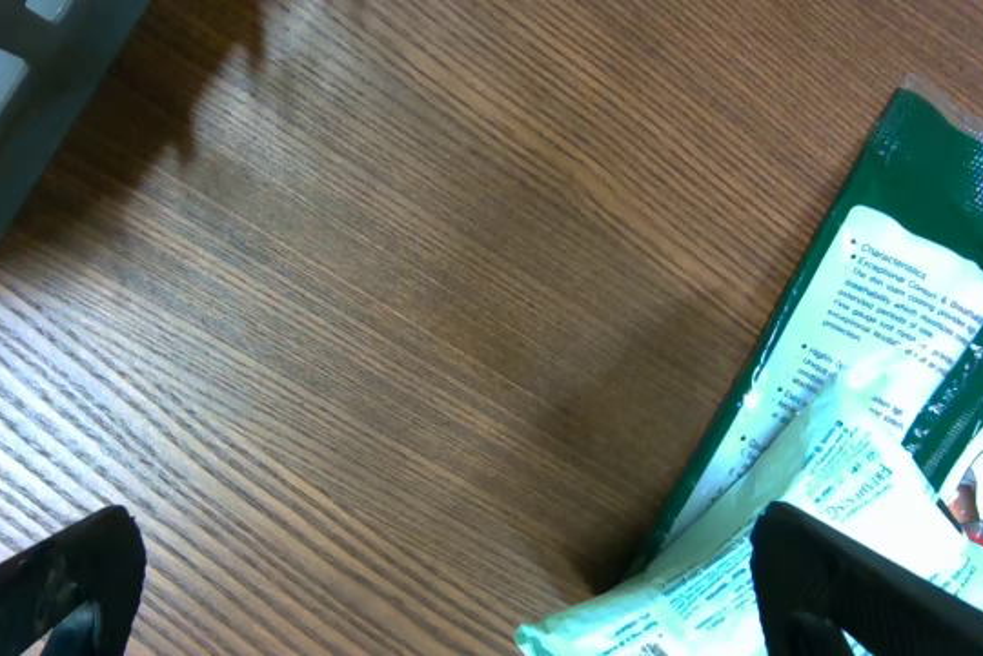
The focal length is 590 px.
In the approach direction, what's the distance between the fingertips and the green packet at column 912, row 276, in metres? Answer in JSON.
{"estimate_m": 0.095}
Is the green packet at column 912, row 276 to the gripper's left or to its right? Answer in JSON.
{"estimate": "right"}
